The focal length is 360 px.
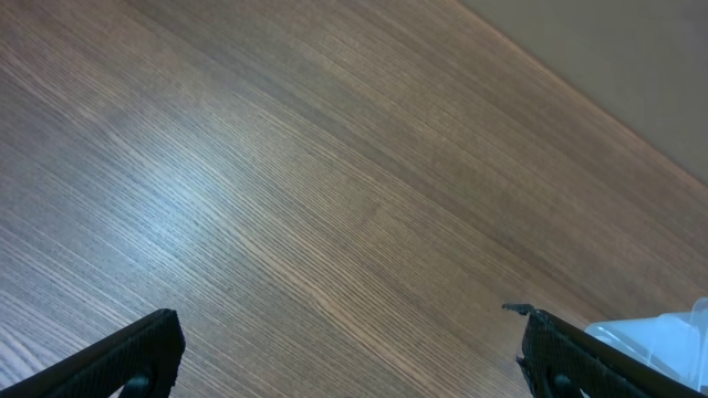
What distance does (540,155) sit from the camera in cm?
36.9

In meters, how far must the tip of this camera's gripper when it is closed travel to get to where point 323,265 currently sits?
0.182

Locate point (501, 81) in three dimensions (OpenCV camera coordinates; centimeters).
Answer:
(16.1, -13.0, 39.3)

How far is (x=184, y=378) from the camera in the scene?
22.8 cm

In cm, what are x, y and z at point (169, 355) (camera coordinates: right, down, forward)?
(-4.7, 4.0, 9.0)

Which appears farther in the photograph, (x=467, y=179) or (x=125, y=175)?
(x=467, y=179)

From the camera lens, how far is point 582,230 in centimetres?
34.9

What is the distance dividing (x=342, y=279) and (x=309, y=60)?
0.206 metres

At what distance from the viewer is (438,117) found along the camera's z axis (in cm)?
35.3

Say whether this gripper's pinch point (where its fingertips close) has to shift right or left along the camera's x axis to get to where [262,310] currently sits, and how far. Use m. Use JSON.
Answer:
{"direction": "left", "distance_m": 0.064}

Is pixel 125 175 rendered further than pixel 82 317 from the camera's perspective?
Yes

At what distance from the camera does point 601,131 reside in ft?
1.333

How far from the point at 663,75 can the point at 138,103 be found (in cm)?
50.2

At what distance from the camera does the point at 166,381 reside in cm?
8.9

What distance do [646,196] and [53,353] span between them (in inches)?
21.22

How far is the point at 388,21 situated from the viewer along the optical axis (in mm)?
381

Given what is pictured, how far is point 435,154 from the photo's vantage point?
33.7 cm

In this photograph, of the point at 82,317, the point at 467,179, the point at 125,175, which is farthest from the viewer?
the point at 467,179

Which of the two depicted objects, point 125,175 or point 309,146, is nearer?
point 125,175

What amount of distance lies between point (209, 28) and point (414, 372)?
33.9 centimetres

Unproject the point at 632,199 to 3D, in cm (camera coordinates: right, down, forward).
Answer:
(29.8, 0.0, 38.2)

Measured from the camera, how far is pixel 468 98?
1.218 feet

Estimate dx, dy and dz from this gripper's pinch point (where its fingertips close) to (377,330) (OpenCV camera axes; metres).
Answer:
(0.018, 0.064, 0.173)

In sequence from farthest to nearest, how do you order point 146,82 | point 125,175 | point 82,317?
point 146,82 > point 125,175 > point 82,317

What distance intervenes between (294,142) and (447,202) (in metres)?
0.144

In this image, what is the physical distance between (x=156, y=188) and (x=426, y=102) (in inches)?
9.92

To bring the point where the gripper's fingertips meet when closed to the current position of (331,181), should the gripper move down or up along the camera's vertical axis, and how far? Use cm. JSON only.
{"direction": "up", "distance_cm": 4.9}
